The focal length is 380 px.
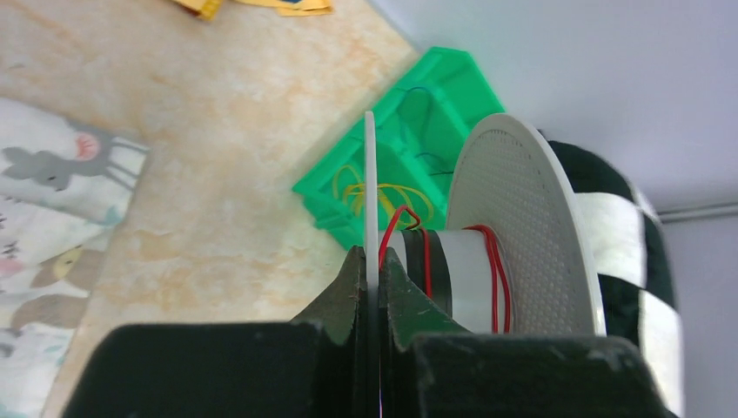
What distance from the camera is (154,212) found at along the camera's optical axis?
1.173 ft

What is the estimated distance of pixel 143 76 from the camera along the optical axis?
372mm

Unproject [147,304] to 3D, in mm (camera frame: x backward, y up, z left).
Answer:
(-342, -87, 209)

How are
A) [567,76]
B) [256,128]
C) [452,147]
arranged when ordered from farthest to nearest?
[567,76] → [452,147] → [256,128]

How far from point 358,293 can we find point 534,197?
7.9cm

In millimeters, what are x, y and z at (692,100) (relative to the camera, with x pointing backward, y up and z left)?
(-593, 173, -506)

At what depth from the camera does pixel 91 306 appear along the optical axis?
31.8 cm

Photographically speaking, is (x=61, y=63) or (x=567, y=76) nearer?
(x=61, y=63)

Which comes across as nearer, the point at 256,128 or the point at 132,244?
the point at 132,244

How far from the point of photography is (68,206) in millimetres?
310

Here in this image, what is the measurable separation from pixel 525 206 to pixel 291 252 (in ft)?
1.09

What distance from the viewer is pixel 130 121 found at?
0.36 m

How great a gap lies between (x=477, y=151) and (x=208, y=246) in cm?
30.0

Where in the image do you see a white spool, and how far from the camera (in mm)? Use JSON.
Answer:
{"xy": [513, 218], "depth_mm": 155}

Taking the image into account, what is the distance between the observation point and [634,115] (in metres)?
0.65

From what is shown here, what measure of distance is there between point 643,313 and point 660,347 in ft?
0.18

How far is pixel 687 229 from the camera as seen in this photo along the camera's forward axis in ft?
2.59

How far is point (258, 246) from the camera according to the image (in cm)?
41.4
